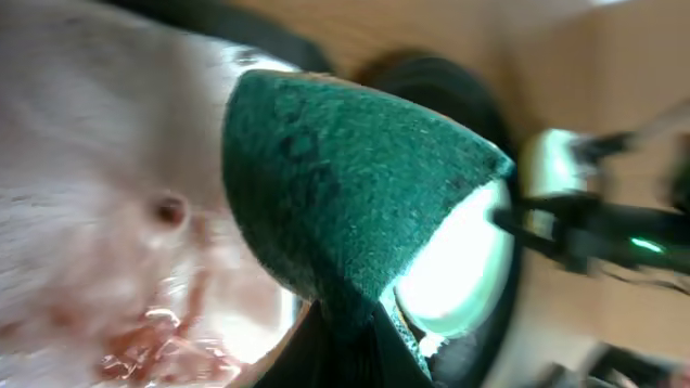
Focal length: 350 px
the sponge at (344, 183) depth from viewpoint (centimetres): 8.3
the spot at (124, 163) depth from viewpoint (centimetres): 17.3
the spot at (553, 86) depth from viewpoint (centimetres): 60.9
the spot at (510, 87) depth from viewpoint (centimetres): 49.1
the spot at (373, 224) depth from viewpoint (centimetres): 8.2
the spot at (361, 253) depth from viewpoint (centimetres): 8.0
